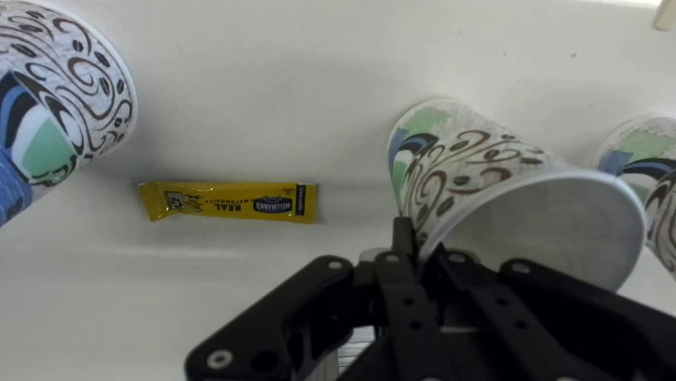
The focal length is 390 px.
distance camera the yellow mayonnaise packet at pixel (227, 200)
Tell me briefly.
I'd say 0.253 m.
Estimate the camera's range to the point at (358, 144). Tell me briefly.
Estimated at 0.242 m.
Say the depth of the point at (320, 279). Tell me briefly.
0.115 m, roughly.
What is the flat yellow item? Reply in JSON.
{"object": "condiment packet"}
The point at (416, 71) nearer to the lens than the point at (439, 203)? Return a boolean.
false
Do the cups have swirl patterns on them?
Yes, the cups are decorated with brown swirls.
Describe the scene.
Several patterned paper cups and a yellow packet are on a white surface. A black robotic gripper reaches in from the bottom, with its tip at the rim of one of the cups.
